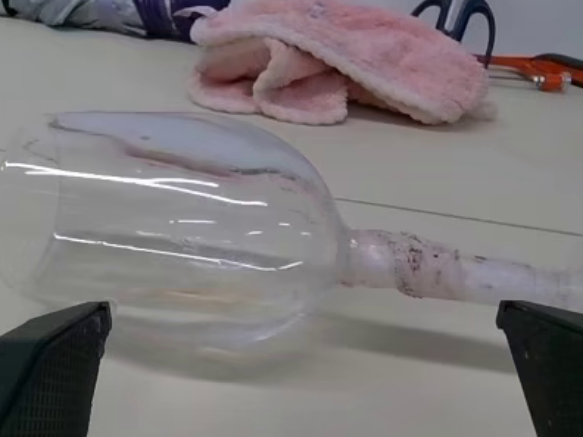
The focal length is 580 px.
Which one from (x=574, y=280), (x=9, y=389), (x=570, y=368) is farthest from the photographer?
(x=574, y=280)

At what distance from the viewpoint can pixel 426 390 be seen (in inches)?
6.87

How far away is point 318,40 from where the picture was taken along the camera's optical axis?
37.9 centimetres

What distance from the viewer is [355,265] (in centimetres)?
17.2

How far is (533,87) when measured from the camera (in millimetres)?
558

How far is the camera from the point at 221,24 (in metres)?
0.392

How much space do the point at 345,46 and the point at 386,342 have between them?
0.245m

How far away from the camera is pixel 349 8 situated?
43.0 cm

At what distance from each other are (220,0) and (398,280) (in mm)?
433

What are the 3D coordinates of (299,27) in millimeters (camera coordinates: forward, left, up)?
(380, -4, 121)

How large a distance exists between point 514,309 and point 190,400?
0.304 ft

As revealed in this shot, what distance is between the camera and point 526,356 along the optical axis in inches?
3.86

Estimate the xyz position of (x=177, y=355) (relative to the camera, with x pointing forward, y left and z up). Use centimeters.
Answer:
(17.1, 3.5, -4.2)

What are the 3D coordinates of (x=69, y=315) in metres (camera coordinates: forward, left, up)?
(0.089, 0.035, -0.015)

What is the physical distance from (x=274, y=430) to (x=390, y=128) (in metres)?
0.279

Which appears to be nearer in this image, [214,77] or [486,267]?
[486,267]

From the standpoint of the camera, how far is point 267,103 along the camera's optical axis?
1.250 feet

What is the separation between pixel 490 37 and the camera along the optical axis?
582 millimetres

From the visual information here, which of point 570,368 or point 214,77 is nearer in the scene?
point 570,368

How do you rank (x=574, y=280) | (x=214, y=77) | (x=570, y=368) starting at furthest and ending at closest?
(x=214, y=77), (x=574, y=280), (x=570, y=368)

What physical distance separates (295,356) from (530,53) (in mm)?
576

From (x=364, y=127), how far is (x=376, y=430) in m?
0.265

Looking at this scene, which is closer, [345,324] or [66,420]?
[66,420]
